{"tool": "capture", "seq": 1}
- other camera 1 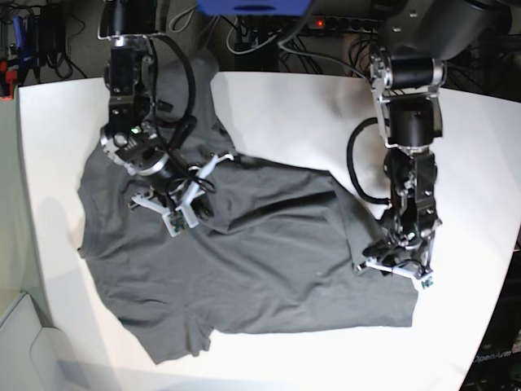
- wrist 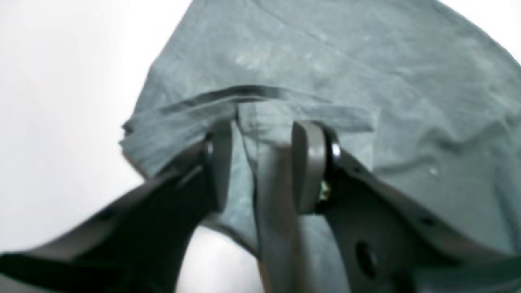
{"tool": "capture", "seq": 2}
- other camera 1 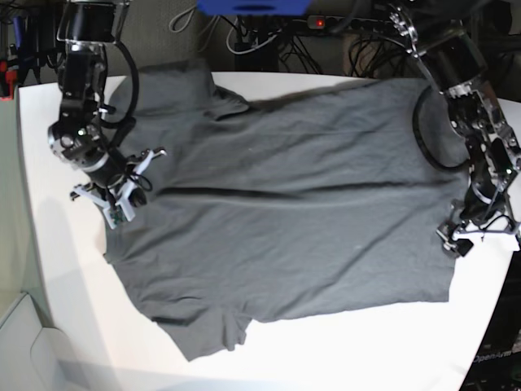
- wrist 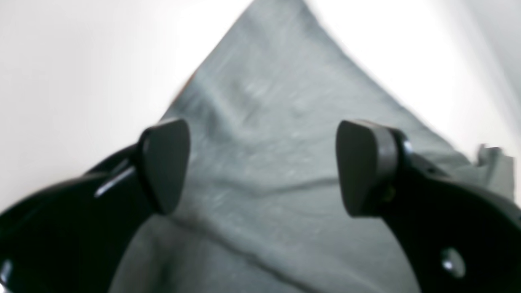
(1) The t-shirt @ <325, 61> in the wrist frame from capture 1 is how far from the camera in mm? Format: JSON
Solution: {"answer_mm": 163}
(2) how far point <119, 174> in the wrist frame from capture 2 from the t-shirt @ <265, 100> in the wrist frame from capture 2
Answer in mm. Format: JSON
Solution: {"answer_mm": 178}
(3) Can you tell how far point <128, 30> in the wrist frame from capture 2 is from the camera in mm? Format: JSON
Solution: {"answer_mm": 190}
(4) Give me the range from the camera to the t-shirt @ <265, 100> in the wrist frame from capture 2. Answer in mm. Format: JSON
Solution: {"answer_mm": 229}
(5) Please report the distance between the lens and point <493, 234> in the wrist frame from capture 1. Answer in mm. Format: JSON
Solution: {"answer_mm": 165}
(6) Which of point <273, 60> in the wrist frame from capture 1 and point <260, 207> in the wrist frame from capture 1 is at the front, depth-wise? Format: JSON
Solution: {"answer": "point <260, 207> in the wrist frame from capture 1"}
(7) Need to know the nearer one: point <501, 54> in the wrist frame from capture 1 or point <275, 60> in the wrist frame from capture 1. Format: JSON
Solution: {"answer": "point <275, 60> in the wrist frame from capture 1"}
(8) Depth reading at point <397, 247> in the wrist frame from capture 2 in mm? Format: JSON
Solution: {"answer_mm": 268}
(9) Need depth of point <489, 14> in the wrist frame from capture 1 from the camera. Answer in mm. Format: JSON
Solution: {"answer_mm": 203}
